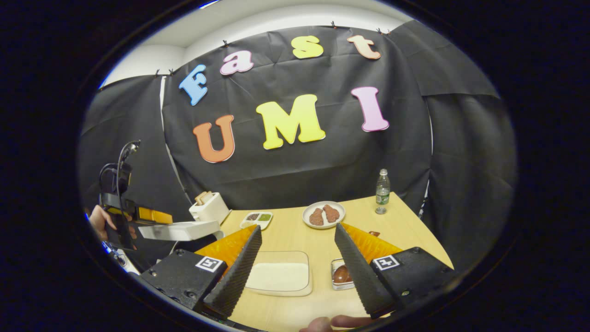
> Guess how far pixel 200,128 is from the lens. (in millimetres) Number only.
801
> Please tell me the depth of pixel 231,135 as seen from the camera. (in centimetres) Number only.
83.1
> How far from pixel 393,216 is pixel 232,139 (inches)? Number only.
38.8
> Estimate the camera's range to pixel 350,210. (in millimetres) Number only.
658
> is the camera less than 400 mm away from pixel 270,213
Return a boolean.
False
